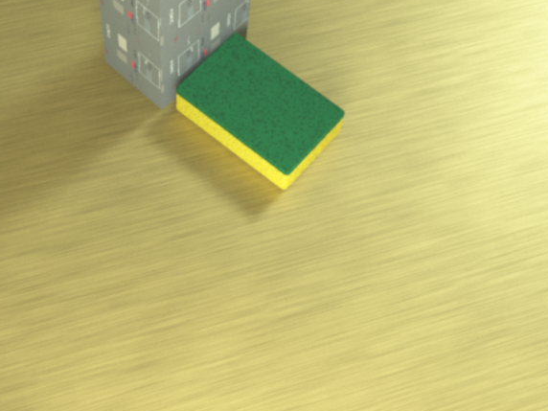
Depth reading at the spot at x=259, y=393 (centimetres)?
Approximately 72.2cm.
I want to know how far the sponge near x=259, y=110 is from the camera. In centimetres, please.
Approximately 79.1cm.
Distance from the sponge near x=259, y=110 to the spot at x=358, y=251 (centimetres)?
Approximately 13.0cm.
What is the distance between the camera and the spot at x=262, y=239 (centimetres)?
Approximately 77.5cm.
Camera-to-spot at x=358, y=251 range (centimetres)?
Approximately 77.8cm.
Taking depth into account, what's the distance between the spot at x=254, y=167 and the spot at x=262, y=239 (centimetres)?
Approximately 6.0cm.
Let me know the depth of the spot at x=142, y=37. In centimetres, please.
Approximately 75.3cm.
